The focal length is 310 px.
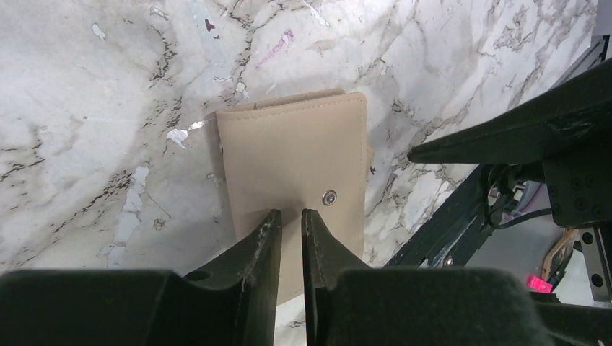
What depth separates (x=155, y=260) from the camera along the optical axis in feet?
0.446

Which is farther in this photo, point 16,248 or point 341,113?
point 341,113

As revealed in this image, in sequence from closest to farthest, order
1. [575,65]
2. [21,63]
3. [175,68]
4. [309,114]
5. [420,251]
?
[21,63]
[175,68]
[309,114]
[420,251]
[575,65]

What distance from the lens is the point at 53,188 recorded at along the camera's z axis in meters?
0.107

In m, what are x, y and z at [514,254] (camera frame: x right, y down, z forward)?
(0.341, 0.129, 0.513)

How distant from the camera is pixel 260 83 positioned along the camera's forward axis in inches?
5.75

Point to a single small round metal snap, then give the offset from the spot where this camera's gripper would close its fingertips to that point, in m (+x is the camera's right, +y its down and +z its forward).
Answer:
(329, 197), offset (0.018, -0.008, 0.015)

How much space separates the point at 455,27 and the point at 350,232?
179mm

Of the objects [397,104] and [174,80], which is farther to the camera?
[397,104]

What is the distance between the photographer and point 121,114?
0.373ft

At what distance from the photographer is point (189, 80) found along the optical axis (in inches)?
4.95

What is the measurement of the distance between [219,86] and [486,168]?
1.030ft

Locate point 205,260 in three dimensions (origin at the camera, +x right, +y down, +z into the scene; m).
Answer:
(-0.051, 0.041, 0.152)

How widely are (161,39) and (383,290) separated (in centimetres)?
12.2

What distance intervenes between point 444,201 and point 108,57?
0.289m

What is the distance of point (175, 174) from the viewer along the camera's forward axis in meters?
0.132

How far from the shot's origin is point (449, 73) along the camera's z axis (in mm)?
249

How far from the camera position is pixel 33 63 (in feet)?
0.313
